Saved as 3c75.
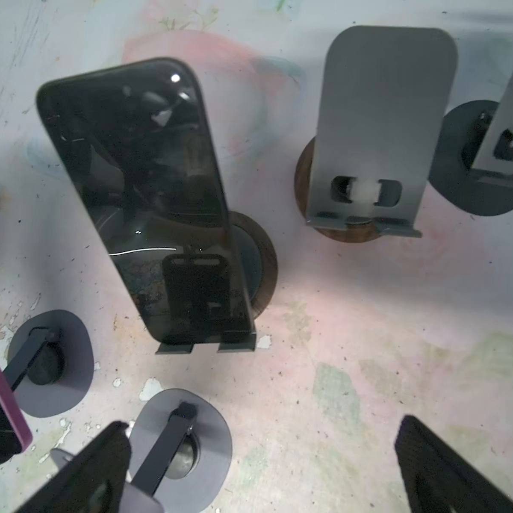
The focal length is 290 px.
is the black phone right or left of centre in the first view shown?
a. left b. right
a.
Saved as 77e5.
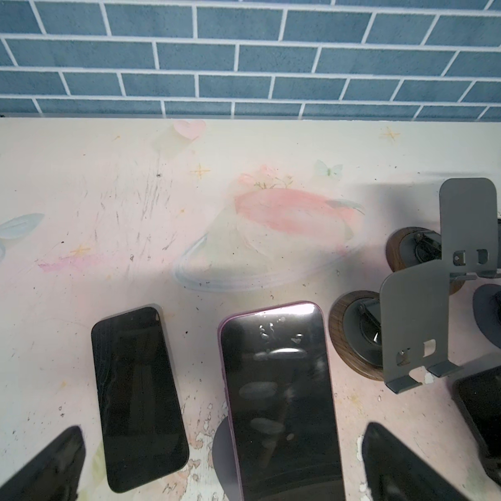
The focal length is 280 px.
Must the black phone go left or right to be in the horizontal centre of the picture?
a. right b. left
a.
